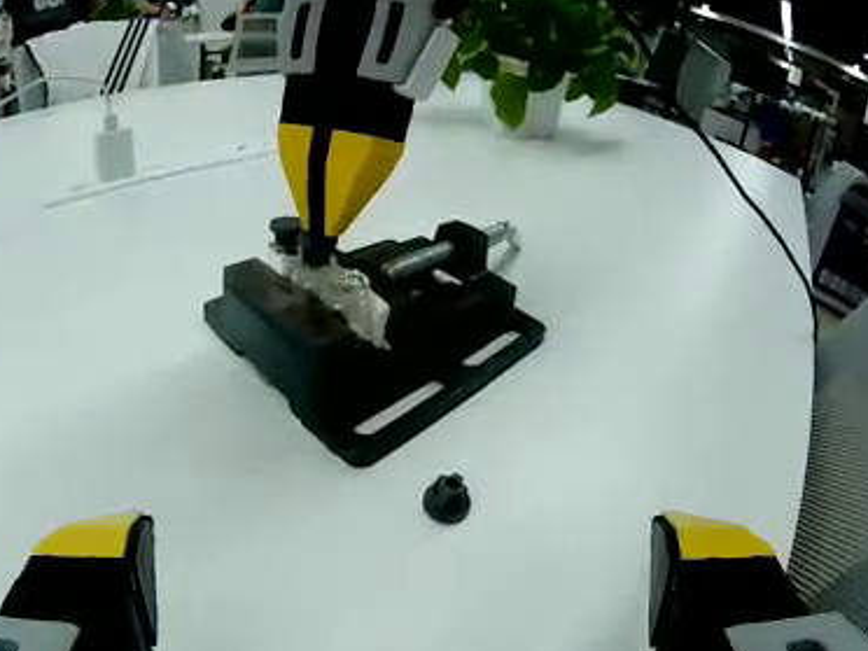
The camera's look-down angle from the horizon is 34 degrees.
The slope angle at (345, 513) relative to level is 0 degrees.
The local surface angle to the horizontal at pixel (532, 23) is 76 degrees.
